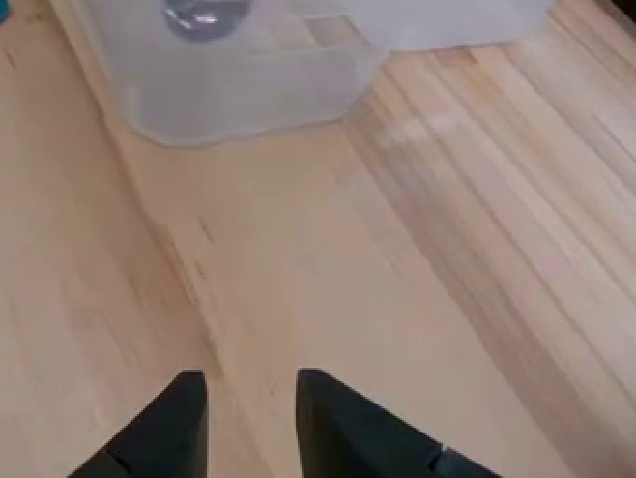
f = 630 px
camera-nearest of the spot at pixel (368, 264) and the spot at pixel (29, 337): The spot at pixel (29, 337).
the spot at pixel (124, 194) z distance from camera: 26.0 centimeters.
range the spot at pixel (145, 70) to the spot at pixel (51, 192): 6.4 centimeters.
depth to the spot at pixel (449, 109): 36.7 centimeters.
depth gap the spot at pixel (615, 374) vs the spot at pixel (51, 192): 4.5 centimeters.
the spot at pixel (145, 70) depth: 25.5 centimeters.
